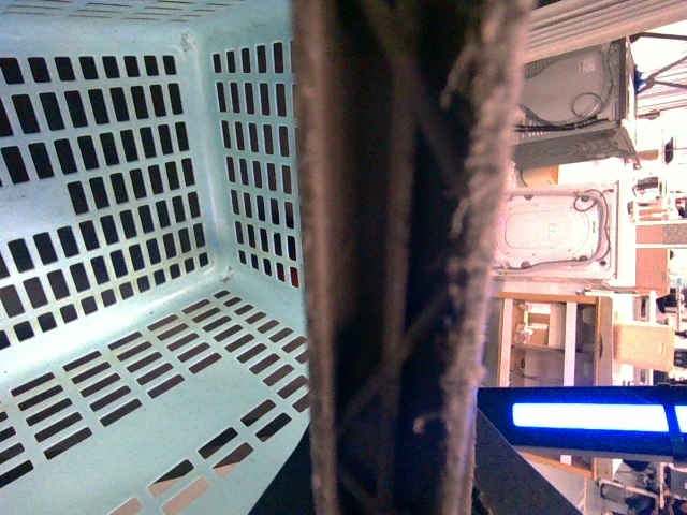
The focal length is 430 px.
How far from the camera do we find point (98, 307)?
0.312 m

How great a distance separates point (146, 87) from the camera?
0.926 feet

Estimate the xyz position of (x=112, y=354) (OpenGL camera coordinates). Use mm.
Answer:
(-165, -65, -304)

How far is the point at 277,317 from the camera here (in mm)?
331

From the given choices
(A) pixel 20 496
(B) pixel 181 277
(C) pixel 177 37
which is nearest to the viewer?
(A) pixel 20 496

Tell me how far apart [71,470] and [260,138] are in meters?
0.228

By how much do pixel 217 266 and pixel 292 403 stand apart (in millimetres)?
156

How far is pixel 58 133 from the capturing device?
0.259 m

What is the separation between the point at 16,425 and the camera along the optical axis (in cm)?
25.9

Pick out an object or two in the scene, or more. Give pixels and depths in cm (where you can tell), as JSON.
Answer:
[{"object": "basket wall", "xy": [119, 161], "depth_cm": 28.8}, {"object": "blue lit bar", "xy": [585, 416]}]

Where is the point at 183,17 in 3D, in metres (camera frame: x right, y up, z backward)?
(-0.101, 0.154, -0.267)

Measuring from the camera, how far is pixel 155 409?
0.862ft

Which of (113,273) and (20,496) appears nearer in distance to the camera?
(20,496)

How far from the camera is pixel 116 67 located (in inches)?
10.44

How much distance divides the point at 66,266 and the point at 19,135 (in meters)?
0.086

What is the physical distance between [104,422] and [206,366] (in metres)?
0.068

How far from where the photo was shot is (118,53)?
263 mm

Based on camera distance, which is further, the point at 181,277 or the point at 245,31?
the point at 181,277
